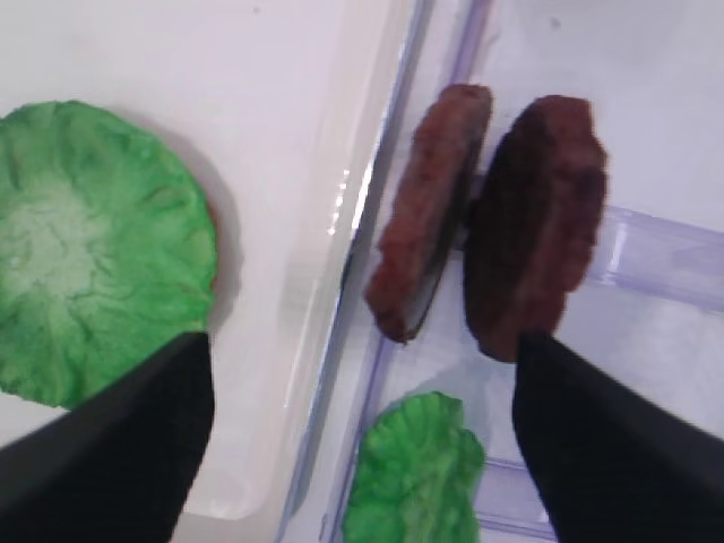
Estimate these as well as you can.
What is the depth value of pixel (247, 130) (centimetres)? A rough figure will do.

24 centimetres.

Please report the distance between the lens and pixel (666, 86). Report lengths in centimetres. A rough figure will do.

23 centimetres from the camera.

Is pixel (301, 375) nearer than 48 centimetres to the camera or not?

Yes.

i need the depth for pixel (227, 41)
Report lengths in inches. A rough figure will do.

Somewhere near 9 inches.

